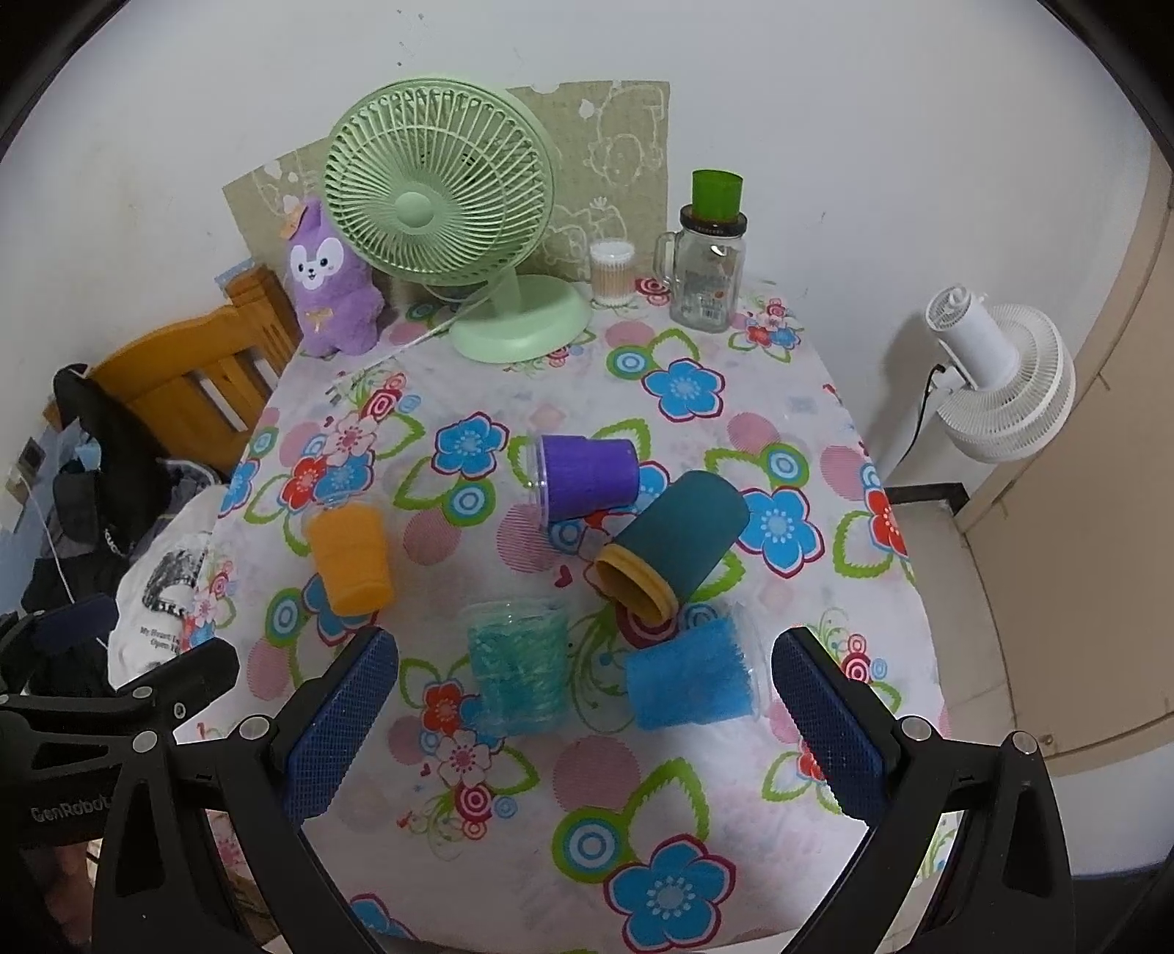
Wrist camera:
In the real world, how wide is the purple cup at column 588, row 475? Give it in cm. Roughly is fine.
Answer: about 8 cm
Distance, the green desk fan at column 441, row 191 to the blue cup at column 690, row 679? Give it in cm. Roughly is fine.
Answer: about 39 cm
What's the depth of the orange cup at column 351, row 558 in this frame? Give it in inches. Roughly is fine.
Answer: about 12 in
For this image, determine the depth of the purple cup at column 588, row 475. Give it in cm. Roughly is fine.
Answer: about 33 cm
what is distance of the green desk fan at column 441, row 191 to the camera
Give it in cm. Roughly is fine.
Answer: about 28 cm
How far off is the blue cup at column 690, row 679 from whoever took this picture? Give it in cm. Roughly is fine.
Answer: about 24 cm
